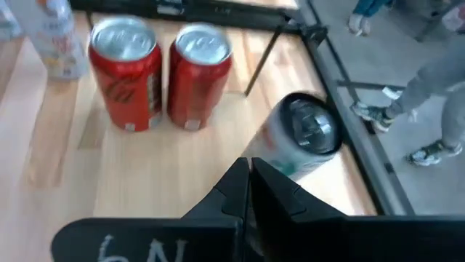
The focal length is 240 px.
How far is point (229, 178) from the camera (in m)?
0.08
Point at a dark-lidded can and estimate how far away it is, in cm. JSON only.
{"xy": [296, 142], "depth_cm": 16.0}
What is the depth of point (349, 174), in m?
0.40
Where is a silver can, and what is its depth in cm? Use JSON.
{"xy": [44, 17], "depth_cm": 26.9}
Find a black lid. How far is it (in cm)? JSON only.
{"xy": [312, 128], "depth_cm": 16.8}
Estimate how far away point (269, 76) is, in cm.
47.4
